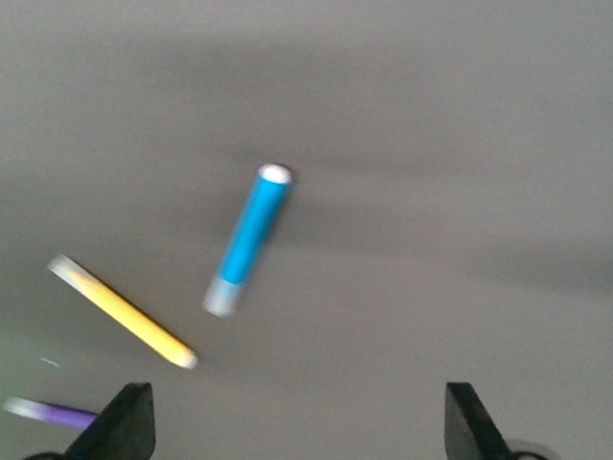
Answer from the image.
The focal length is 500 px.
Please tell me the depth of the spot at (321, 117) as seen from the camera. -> 282 millimetres.
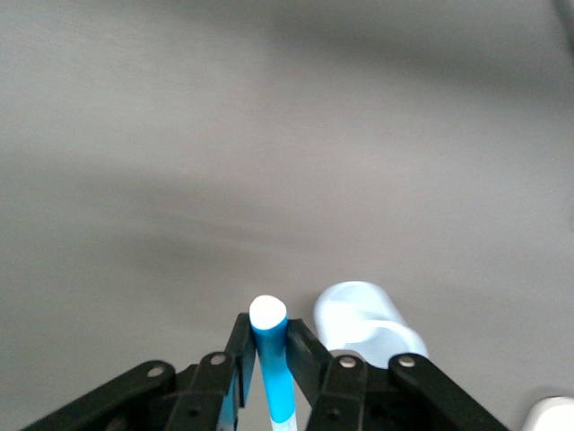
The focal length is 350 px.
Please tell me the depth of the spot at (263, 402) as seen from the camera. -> 434 millimetres.
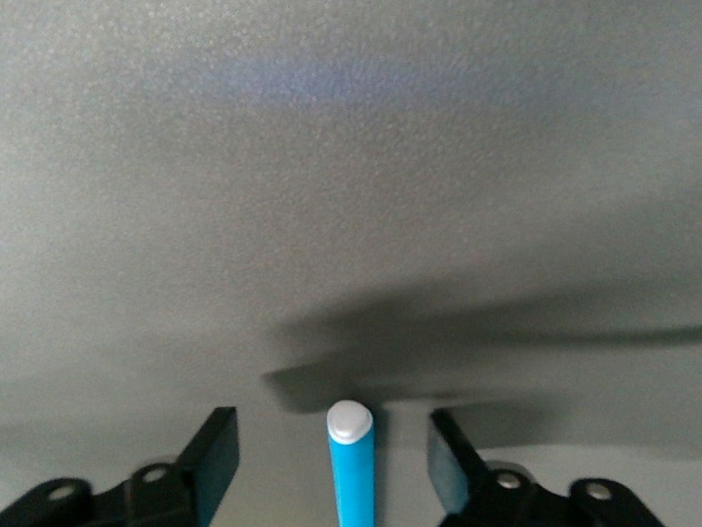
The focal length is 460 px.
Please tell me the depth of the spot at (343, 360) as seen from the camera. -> 135 millimetres.
